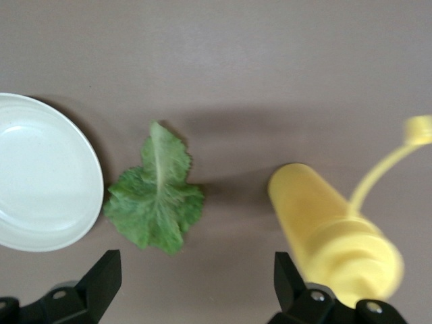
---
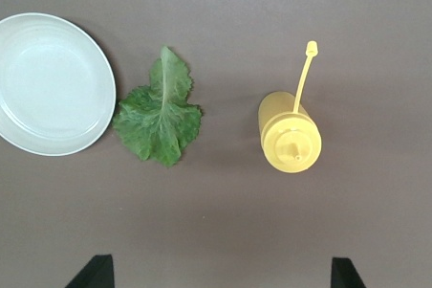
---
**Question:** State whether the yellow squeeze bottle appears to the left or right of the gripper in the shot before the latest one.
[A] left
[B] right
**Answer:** [B]

